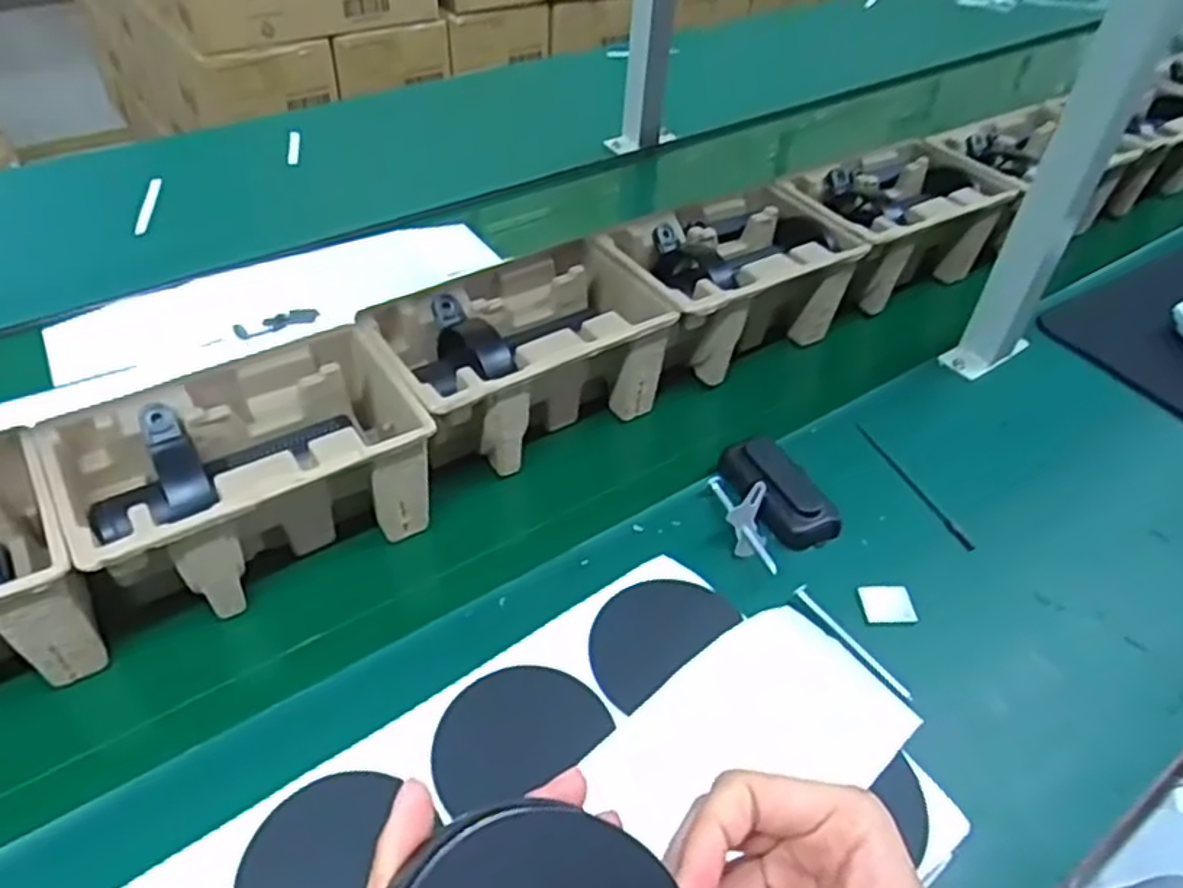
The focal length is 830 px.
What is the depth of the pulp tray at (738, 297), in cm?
78.5
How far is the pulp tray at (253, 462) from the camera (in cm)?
58.6
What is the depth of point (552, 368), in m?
0.641
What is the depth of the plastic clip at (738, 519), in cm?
62.3
